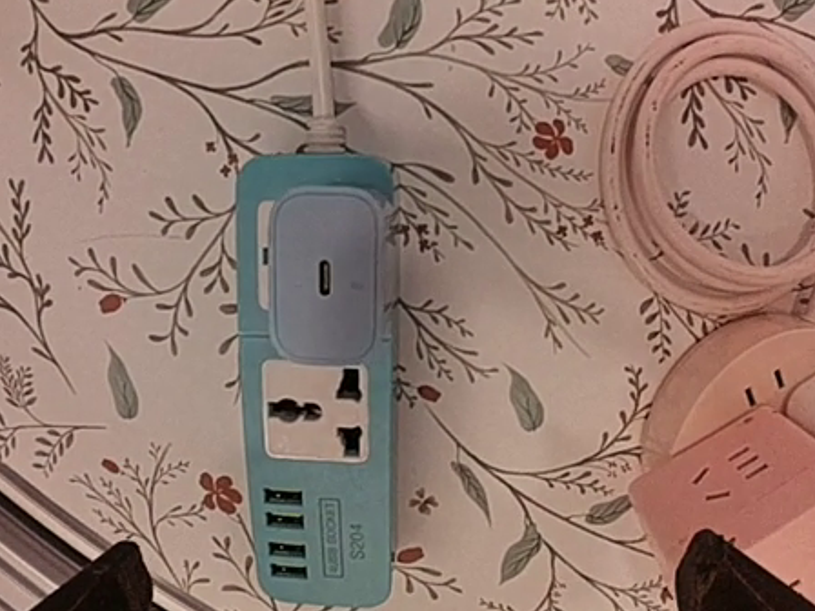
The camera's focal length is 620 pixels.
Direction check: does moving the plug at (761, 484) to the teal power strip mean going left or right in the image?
left
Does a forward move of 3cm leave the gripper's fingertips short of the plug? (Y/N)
Y.
